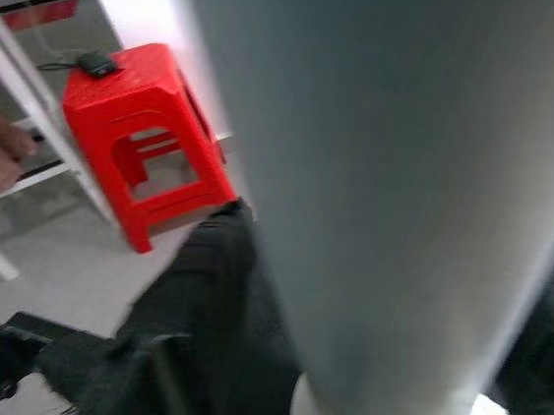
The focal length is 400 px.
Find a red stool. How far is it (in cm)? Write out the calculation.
Pixel: (143, 97)
Opposite edges: (93, 169), (199, 115)
Span in the image = √((199 - 93)² + (169 - 115)²) = 119 px
True span ≈ 25.9 cm
Distance = focal length · true span / span in the image = 400 · 25.9 / 119 = 87.1 cm
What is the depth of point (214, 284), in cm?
6.8
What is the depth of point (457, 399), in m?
0.07
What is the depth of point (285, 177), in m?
0.05
